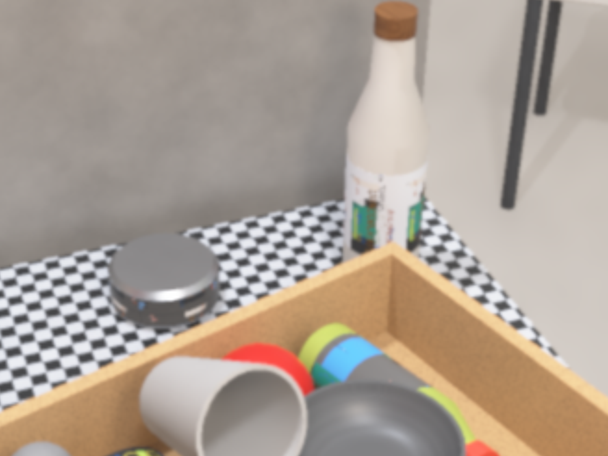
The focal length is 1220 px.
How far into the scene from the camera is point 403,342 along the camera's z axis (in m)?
0.902

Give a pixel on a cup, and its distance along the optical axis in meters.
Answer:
(236, 419), 0.739 meters

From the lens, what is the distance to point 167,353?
783 mm

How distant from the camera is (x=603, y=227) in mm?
2270

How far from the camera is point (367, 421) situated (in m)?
0.759

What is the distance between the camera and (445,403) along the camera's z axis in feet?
2.508
